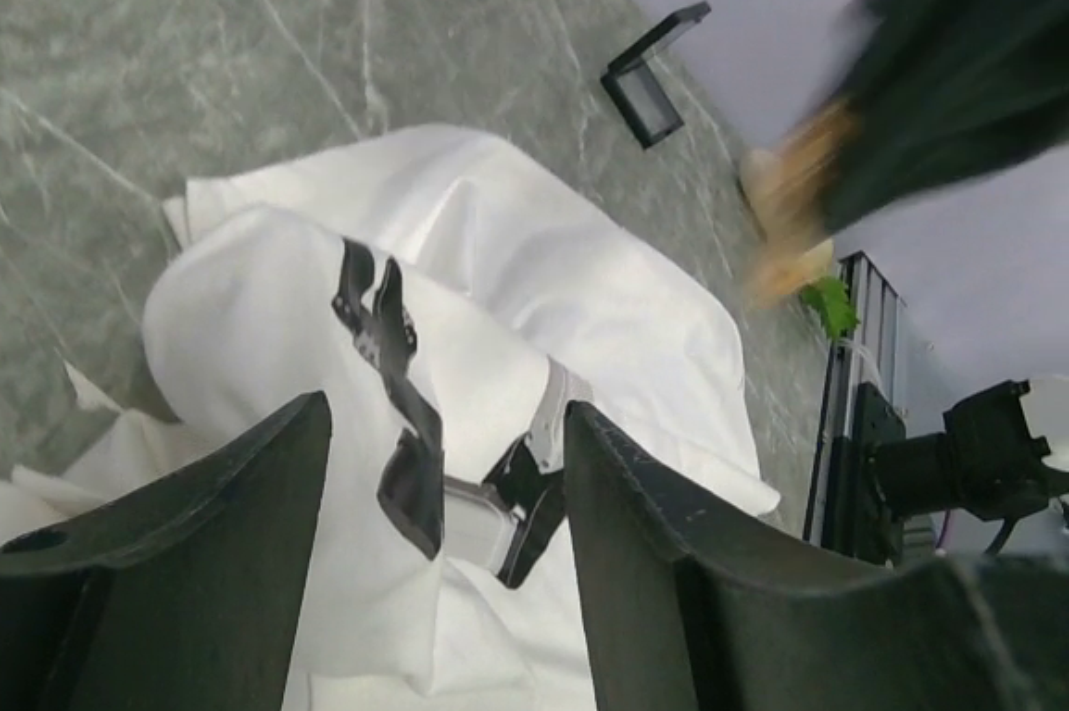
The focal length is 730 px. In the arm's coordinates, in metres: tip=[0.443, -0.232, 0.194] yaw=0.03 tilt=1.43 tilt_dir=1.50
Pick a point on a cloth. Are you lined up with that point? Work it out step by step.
Cloth: pixel (425, 665)
Going straight down, the gripper lands at: (200, 555)
Gap right in the picture ≈ 0.079 m
Gap up in the picture ≈ -0.035 m
Picture right, in the arm's axes = (cos(yaw), sin(yaw)) = (cos(0.03), sin(0.03)) = (1.000, 0.030)
Picture up, in the arm's axes = (-sin(yaw), cos(yaw)) = (-0.030, 1.000)
Move = gap right · picture right + gap up · picture up = 0.079 · (1.000, 0.030) + (-0.035) · (-0.030, 1.000) = (0.080, -0.033) m
Target = tip + move = (0.443, -0.232) + (0.080, -0.033) = (0.523, -0.265) m
Distance to move = √(0.080² + (-0.033)²) = 0.087 m
Lined up (within 0.02 m)? 0.087 ≥ 0.02, so no
